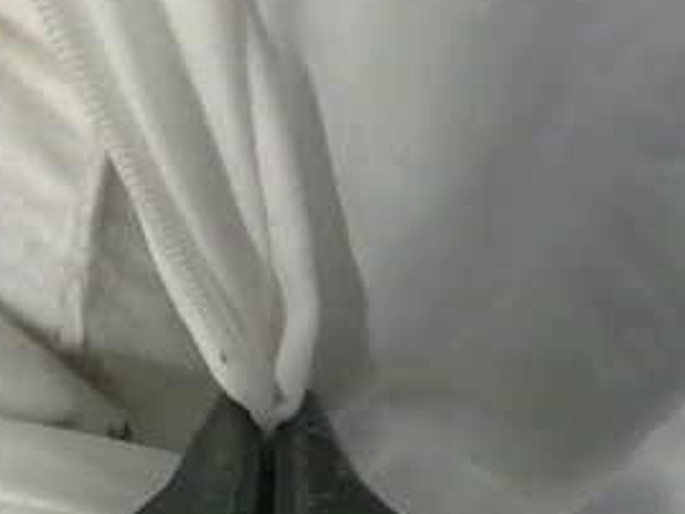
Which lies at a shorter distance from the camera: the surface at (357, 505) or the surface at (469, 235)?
the surface at (357, 505)

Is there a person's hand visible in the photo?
No, there isn't one in view.

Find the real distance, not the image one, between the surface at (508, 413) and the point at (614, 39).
6 cm

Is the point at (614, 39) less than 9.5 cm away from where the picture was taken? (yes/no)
no

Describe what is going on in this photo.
Two dark gripper fingers are pinching a fold of white fabric that has a stitched edge running along it. More white, wrinkled fabric fills the rest of the view.

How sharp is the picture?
Rather soft and slightly blurry

